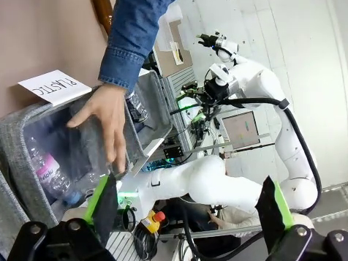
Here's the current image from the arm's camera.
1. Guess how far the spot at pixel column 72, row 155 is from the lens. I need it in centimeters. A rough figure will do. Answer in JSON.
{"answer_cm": 58}
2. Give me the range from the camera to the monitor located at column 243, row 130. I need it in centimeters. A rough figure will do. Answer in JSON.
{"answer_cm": 283}
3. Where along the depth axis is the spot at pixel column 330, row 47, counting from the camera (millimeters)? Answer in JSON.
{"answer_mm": 2943}
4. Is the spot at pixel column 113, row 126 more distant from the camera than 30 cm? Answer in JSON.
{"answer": true}
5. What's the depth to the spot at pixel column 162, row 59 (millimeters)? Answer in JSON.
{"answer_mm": 1909}
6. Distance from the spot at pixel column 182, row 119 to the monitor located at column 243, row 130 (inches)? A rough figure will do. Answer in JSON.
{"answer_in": 43}
